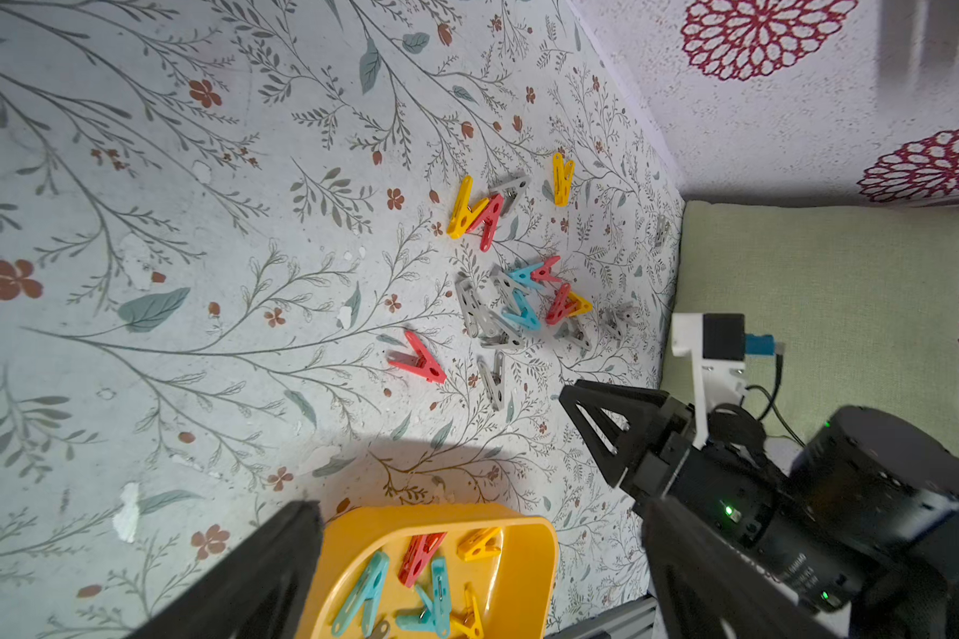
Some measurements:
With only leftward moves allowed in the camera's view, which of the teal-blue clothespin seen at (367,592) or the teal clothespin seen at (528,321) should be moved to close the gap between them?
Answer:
The teal clothespin.
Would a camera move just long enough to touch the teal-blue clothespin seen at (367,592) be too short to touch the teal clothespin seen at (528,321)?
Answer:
Yes.
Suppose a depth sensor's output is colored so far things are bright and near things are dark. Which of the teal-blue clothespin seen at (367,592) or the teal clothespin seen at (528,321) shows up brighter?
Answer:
The teal clothespin.
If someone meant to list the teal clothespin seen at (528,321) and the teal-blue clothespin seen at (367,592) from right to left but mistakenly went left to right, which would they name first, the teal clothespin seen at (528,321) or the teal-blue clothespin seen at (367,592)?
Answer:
The teal-blue clothespin.
